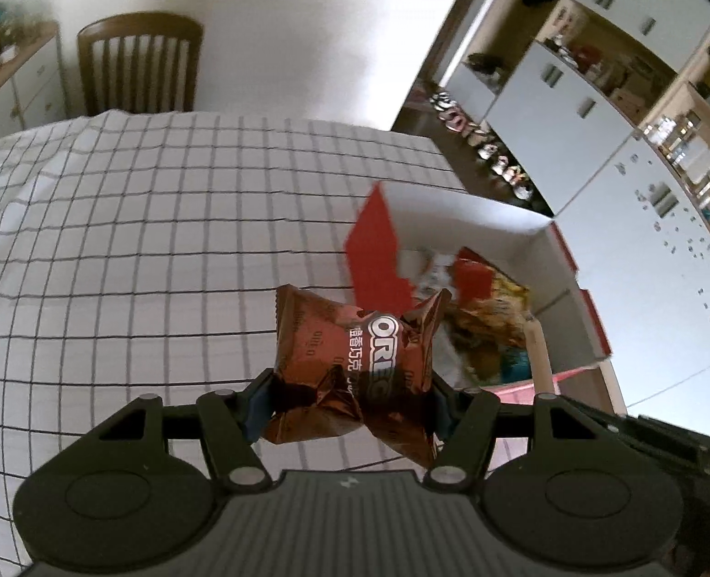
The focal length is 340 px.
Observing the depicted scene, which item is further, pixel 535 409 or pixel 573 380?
pixel 573 380

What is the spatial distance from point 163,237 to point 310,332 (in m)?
0.303

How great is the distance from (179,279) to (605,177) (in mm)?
2033

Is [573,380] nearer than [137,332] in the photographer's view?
No

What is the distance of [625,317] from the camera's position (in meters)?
1.432

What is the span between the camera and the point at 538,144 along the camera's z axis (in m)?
1.870

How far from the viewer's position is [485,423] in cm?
7.8

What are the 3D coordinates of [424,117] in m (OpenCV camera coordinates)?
(0.524, -1.283, 2.325)

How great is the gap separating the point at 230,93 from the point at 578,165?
1855 mm

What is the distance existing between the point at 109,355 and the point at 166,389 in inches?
2.72

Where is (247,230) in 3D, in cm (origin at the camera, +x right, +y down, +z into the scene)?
(-12.4, -6.7, 38.3)

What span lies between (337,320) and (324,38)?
1152 millimetres

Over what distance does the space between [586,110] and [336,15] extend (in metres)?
1.561

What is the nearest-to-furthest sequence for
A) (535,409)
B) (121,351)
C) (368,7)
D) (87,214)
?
(535,409) < (121,351) < (87,214) < (368,7)

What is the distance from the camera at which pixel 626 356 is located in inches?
55.92

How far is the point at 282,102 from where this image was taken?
43.56 inches

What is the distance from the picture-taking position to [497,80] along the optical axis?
2105 millimetres

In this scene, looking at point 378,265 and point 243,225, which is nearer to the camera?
point 378,265

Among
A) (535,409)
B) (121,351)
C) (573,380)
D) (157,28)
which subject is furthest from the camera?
(573,380)

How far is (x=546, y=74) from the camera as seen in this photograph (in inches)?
65.47

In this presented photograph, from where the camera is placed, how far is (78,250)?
0.966 feet

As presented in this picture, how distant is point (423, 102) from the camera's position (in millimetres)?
2429

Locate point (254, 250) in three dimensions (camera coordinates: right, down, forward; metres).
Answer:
(-0.113, -0.043, 0.372)
